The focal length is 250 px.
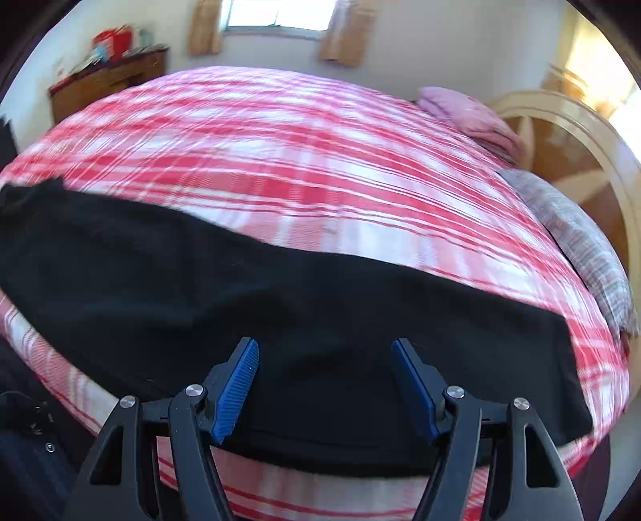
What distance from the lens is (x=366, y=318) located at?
14.3cm

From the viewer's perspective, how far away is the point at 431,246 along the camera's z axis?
7.98 inches

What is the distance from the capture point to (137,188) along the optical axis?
202 mm

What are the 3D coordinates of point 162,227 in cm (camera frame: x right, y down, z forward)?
(-13.2, -4.0, 16.9)

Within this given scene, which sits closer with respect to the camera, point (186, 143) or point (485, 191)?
point (186, 143)

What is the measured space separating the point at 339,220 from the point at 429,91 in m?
1.379

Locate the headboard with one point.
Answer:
(561, 120)

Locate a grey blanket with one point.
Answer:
[580,240]

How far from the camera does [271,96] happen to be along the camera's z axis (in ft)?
1.673

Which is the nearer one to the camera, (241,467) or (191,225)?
(241,467)

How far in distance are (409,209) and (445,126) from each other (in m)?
0.903

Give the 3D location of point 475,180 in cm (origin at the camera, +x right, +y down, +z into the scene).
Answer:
(34.4, -21.5, 44.9)

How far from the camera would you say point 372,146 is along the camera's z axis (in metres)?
0.392

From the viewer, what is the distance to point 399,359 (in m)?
0.096

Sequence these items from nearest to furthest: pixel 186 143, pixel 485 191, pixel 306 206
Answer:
1. pixel 306 206
2. pixel 186 143
3. pixel 485 191

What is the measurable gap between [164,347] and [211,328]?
1.28 inches

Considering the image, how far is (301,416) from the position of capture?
0.337ft

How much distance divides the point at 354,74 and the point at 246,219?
216.3cm

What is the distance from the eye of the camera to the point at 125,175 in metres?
0.216
